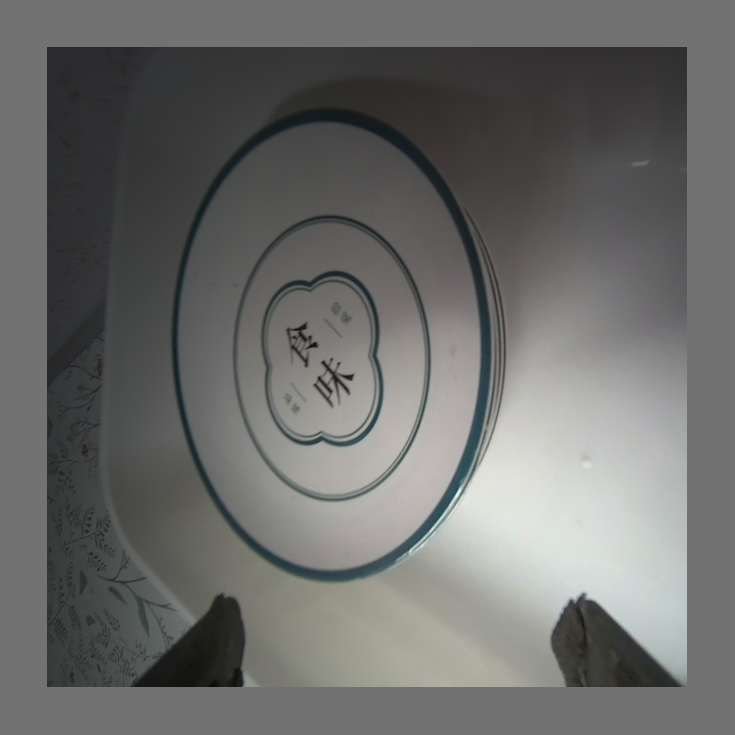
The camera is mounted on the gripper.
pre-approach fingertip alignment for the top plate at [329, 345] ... 3.6 centimeters to the left / 2.8 centimeters up
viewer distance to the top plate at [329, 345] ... 17.8 centimeters
